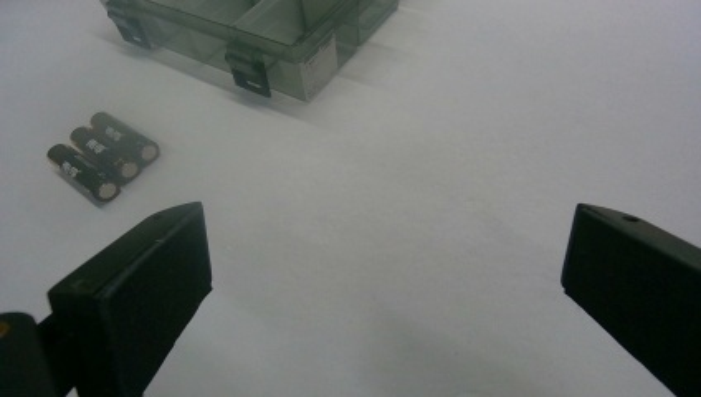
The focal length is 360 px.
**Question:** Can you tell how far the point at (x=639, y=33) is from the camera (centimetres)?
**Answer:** 24.5cm

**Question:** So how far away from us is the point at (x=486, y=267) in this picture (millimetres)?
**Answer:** 163mm

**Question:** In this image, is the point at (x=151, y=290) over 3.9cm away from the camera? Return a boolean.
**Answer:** true

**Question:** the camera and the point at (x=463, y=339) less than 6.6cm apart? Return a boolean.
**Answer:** false

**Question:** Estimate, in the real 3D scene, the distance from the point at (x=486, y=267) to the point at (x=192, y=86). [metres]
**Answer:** 0.219m

